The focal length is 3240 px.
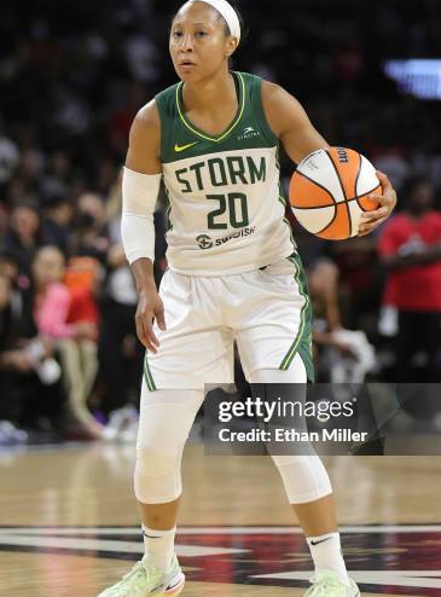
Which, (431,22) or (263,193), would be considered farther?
(431,22)

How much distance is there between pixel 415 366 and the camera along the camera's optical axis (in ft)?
93.3

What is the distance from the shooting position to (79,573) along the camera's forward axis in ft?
41.0

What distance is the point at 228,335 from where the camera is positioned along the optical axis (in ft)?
35.7

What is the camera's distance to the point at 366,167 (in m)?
10.7

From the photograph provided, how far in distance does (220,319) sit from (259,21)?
31.0 m

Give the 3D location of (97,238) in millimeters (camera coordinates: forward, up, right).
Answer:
(28942, 534, -1101)

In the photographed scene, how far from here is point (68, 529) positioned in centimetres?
1547

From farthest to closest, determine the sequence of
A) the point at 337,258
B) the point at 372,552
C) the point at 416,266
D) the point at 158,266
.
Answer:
the point at 337,258 > the point at 416,266 > the point at 158,266 > the point at 372,552

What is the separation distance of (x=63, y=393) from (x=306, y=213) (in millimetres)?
18018

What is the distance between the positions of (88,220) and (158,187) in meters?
18.5

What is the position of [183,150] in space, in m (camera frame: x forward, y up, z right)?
(10.70, 0.49, -0.12)

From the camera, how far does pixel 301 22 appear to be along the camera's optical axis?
135ft

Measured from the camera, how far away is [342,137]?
126 feet

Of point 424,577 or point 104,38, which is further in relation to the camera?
point 104,38

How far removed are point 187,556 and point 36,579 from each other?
133 centimetres

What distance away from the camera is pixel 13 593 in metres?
11.4

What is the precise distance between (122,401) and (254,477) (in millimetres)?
6997

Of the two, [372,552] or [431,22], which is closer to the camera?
[372,552]

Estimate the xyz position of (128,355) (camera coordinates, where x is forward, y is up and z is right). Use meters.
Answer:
(28.11, -0.50, -0.80)

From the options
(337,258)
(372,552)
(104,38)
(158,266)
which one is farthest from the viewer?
(104,38)

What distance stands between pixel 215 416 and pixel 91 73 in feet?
90.5

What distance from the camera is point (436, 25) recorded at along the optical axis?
131 feet
